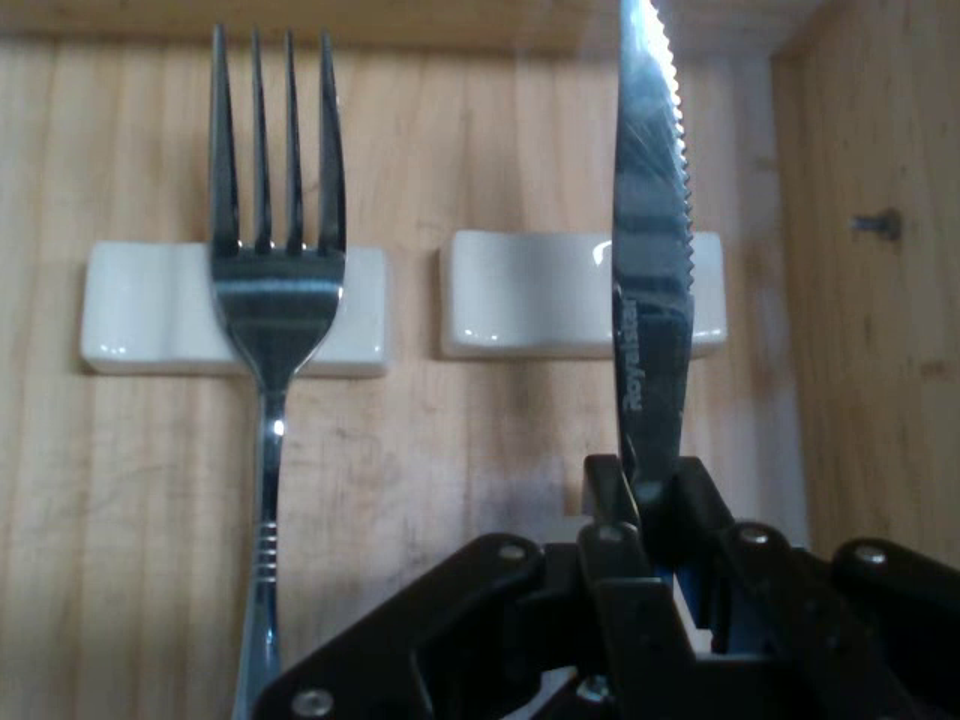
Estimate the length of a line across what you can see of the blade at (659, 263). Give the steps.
Actual size ≈ 1.5 cm
Endpoints: (612, 263), (693, 263)
Apparent size = 693 - 612 = 81 px
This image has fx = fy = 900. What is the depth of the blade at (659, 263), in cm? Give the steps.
Distance = focal length × actual size / apparent size = 900 × 1.5 / 81 = 16.7 cm
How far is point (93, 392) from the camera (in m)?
0.231
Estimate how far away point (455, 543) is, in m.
0.231
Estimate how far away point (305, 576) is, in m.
0.226
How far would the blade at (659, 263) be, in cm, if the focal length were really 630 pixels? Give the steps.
Distance = focal length × actual size / apparent size = 630 × 1.5 / 81 = 11.7 cm
